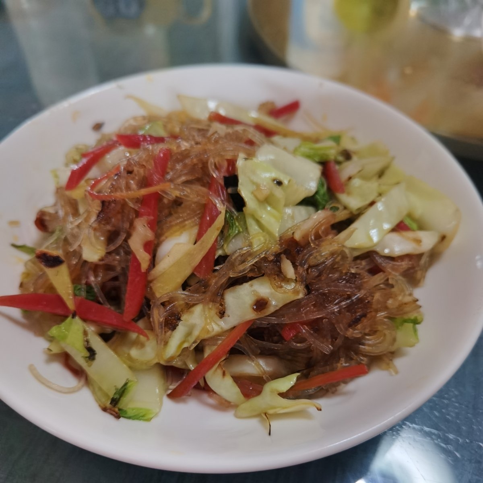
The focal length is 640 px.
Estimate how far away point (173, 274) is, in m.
0.270
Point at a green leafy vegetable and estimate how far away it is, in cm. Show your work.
Position in the image: (97, 367)
Endpoints: (62, 323), (127, 398)
Apparent size = √((127 − 62)² + (398 − 323)²) = 99 px
Physical size ≈ 4.1 cm
Distance from the camera = focal length × physical size / apparent size = 640 × 4.1 / 99 = 26.5 cm
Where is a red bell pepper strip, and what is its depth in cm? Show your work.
Position in the image: (152, 221)
Endpoints: (129, 318), (162, 147)
Apparent size = √((162 − 129)² + (318 − 147)²) = 174 px
Physical size ≈ 7.4 cm
Distance from the camera = focal length × physical size / apparent size = 640 × 7.4 / 174 = 27.2 cm
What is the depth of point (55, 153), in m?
0.334
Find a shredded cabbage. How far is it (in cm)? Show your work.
Position in the image: (274, 400)
Endpoints: (236, 409), (318, 403)
Apparent size = √((318 − 236)² + (409 − 403)²) = 82 px
Physical size ≈ 3.3 cm
Distance from the camera = focal length × physical size / apparent size = 640 × 3.3 / 82 = 25.8 cm
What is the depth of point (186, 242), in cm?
27.5
